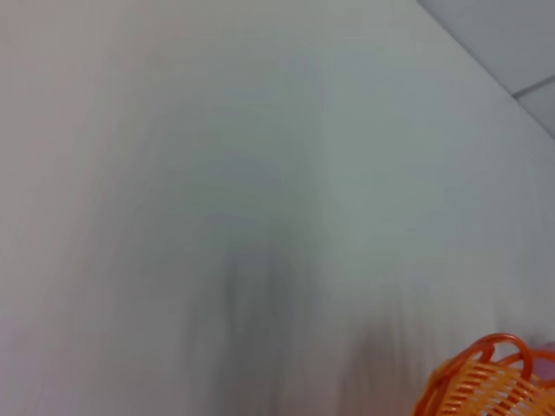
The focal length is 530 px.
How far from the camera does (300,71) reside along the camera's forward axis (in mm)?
317

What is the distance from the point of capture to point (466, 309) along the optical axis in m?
0.36

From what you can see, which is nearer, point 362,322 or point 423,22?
point 362,322

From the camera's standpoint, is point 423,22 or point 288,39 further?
point 423,22

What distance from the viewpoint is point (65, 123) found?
0.667 feet

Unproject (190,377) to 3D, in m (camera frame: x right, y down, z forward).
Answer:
(-0.031, 0.064, 0.203)

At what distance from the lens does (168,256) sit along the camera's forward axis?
0.699 feet

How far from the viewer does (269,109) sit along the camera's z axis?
0.29m

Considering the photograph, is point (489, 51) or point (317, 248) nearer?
point (317, 248)

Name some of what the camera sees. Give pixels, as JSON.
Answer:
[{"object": "basket", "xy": [481, 383]}]

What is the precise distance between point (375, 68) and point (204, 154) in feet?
0.62

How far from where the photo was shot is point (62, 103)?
20.5cm

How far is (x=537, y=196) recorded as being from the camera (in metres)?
0.54

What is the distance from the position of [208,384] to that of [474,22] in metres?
0.43

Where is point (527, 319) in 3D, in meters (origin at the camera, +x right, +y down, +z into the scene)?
(0.202, 0.086, 0.422)

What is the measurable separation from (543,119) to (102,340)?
0.59 m

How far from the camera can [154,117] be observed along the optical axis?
0.760 feet

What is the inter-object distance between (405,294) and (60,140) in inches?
8.26
